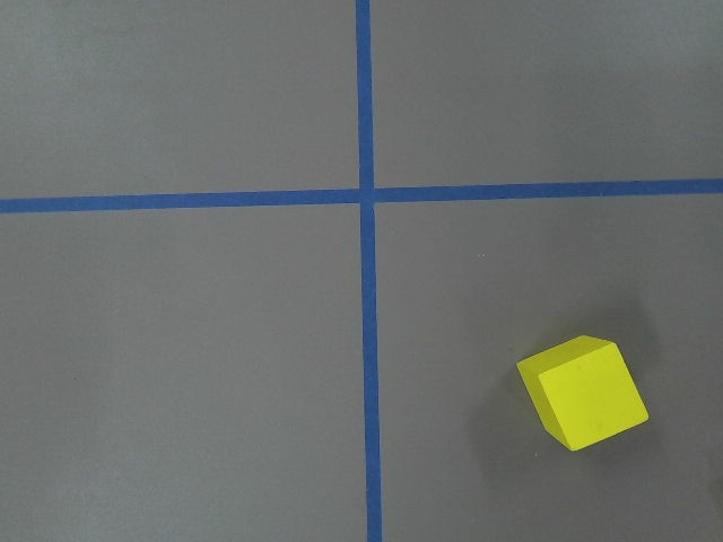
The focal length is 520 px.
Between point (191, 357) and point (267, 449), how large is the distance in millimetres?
83

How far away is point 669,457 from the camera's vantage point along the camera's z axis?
350 mm

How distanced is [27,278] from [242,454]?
0.20 meters

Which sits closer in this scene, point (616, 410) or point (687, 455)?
point (616, 410)

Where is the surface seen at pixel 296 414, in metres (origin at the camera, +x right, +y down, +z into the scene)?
(-0.045, 0.097, 0.360)

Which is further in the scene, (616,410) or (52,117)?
(52,117)

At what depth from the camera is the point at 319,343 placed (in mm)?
361

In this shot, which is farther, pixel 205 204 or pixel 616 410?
pixel 205 204

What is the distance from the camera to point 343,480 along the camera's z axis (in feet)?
1.17

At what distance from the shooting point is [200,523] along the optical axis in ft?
1.18

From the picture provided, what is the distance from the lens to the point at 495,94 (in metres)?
0.36

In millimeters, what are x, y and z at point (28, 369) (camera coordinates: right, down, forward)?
(-234, 68, 368)

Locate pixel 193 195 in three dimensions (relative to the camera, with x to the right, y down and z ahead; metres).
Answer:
(-0.117, -0.054, 0.367)

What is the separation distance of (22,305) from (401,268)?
268 mm

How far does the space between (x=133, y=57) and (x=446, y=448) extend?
350mm

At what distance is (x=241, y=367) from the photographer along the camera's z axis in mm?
362

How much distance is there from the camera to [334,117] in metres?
0.36

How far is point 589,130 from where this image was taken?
357mm

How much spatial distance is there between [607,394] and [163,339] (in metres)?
0.29

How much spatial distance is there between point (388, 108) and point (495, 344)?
178 mm

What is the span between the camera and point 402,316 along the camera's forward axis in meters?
0.36
